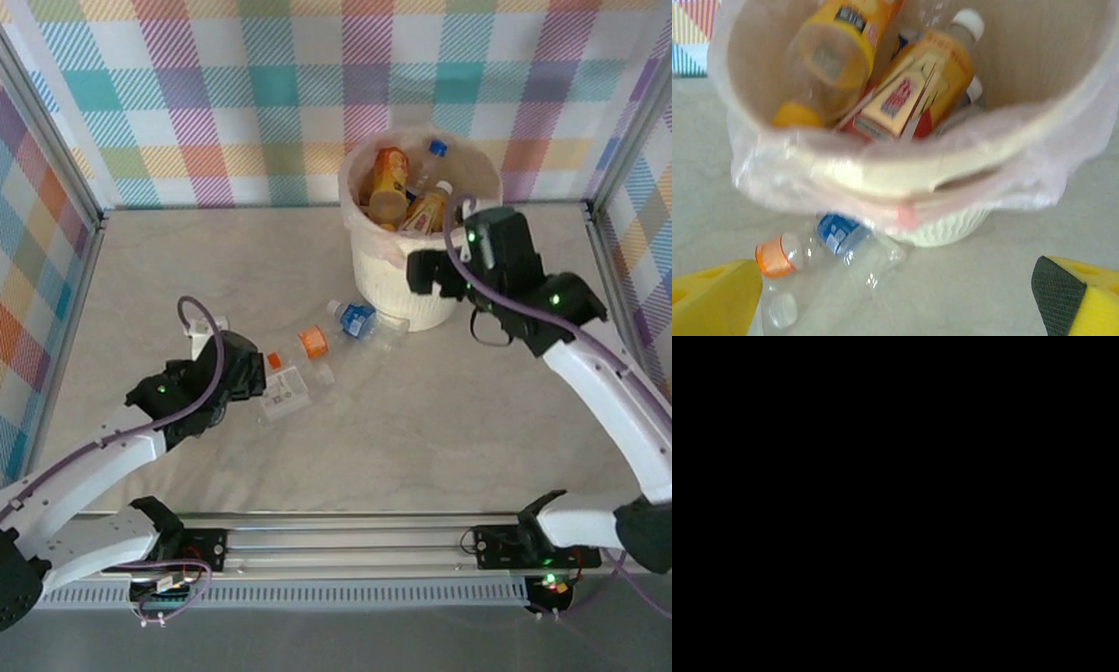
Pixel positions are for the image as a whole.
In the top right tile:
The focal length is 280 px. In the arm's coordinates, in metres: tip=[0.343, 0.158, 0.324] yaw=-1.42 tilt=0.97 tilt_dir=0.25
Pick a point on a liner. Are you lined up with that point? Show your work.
Liner: pixel (902, 211)
Spot straight below the gripper: (929, 308)
Offset right in the picture ≈ -0.004 m
Offset up in the picture ≈ 0.043 m
Picture right, in the arm's axes = (cos(yaw), sin(yaw)) = (cos(-1.42), sin(-1.42)) = (0.150, -0.989)
Picture up, in the arm's axes = (-sin(yaw), cos(yaw)) = (0.989, 0.150)
Move = offset right * picture right + offset up * picture up = -0.004 * (0.150, -0.989) + 0.043 * (0.989, 0.150) = (0.042, 0.010) m
New position = tip + move = (0.343, 0.158) + (0.042, 0.010) = (0.385, 0.168) m
Distance to move = sqrt(0.042^2 + 0.010^2) = 0.043 m
Lined up (within 0.02 m)? 0.043 >= 0.02, so no
